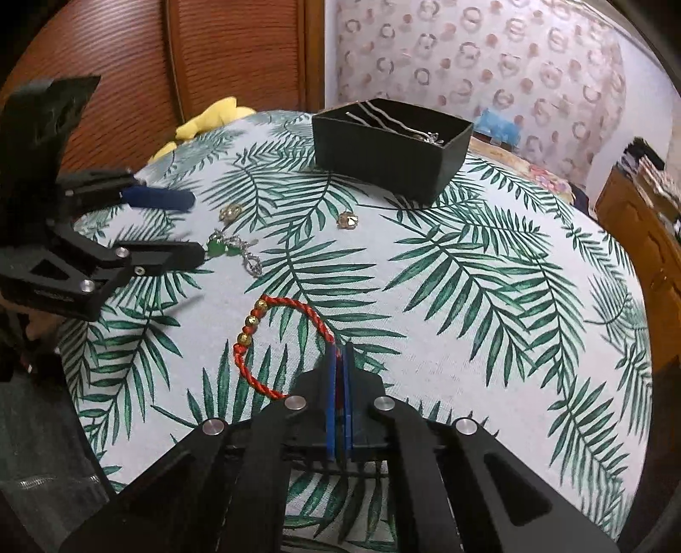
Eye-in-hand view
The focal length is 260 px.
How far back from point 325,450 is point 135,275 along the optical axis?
It's 0.036 m farther away.
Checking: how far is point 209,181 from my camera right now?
Maybe 0.249 m.
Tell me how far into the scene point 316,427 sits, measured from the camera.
Its depth is about 0.074 m.
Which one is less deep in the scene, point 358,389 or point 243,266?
point 358,389
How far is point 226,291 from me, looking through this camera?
The depth is 0.157 m.
